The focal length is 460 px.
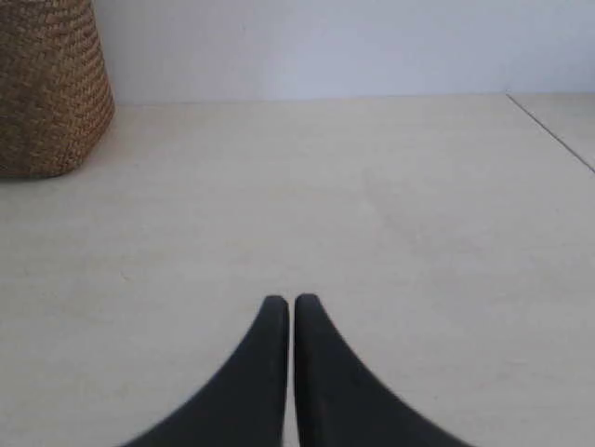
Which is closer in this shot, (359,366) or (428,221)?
(359,366)

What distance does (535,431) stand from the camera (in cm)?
26.5

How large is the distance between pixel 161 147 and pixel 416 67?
0.371 m

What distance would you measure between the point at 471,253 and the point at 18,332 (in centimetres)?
35.3

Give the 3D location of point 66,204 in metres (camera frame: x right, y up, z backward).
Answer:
(-0.224, 0.000, -0.450)

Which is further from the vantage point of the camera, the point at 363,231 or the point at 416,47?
the point at 416,47

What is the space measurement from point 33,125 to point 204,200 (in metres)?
0.181

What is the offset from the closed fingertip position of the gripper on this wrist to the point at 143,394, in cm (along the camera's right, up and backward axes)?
(-9.3, -8.5, -16.4)

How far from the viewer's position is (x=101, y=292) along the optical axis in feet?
1.162

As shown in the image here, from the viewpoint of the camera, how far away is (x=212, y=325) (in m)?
0.328

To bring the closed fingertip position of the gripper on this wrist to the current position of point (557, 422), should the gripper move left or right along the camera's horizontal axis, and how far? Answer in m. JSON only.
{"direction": "right", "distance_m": 0.153}

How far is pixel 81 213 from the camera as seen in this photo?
439 millimetres

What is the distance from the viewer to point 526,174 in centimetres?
49.7

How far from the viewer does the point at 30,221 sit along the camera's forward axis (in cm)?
42.9

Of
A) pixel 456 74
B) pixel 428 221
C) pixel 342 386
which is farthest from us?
pixel 456 74

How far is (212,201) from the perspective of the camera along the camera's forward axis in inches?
17.93

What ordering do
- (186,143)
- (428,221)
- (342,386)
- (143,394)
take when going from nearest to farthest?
(342,386), (143,394), (428,221), (186,143)

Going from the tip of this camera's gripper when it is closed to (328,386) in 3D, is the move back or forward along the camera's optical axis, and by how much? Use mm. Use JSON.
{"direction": "back", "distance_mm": 45}

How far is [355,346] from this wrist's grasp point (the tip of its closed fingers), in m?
0.207

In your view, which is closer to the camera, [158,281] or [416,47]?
[158,281]

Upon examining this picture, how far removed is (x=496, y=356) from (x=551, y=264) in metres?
0.119

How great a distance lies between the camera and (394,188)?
474mm

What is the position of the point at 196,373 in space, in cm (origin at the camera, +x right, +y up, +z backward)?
(-6.4, -10.9, -29.6)

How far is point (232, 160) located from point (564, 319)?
35.3cm

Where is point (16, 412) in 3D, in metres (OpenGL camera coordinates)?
(-0.167, -0.124, -0.275)

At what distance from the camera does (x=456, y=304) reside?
344 mm

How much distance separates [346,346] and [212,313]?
26.3cm
